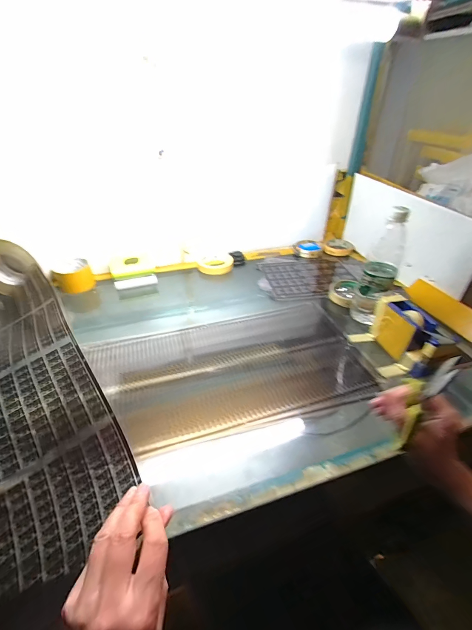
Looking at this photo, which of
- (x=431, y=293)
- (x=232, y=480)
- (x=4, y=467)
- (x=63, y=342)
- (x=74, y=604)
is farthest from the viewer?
(x=431, y=293)

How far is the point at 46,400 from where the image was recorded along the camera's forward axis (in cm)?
38.3

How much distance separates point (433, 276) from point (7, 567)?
855mm

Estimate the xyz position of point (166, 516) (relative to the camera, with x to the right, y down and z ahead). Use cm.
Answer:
(-6.0, 17.4, 25.3)

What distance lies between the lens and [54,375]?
0.41m

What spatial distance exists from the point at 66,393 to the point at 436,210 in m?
0.74

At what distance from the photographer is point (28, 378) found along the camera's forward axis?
40.3 cm

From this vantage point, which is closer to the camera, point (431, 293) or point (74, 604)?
point (74, 604)

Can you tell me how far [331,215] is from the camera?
0.98 meters

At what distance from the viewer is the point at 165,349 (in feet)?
2.07

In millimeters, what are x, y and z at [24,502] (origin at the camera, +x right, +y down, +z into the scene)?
(-227, 200, 314)

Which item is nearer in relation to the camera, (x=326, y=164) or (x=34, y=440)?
(x=34, y=440)

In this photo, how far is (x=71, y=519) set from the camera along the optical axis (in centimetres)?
29.5

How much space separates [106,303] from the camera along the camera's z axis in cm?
79.6

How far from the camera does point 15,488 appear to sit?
1.056 feet

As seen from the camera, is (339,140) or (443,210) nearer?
(443,210)

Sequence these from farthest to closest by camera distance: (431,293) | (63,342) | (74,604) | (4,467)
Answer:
(431,293), (63,342), (4,467), (74,604)

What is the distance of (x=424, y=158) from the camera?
866mm

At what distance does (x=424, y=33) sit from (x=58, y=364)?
1.20m

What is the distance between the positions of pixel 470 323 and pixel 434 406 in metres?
0.40

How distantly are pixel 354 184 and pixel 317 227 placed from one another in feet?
0.51

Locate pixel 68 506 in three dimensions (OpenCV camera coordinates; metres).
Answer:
(-0.174, 0.199, 0.305)

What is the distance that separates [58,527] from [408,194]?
0.83 m
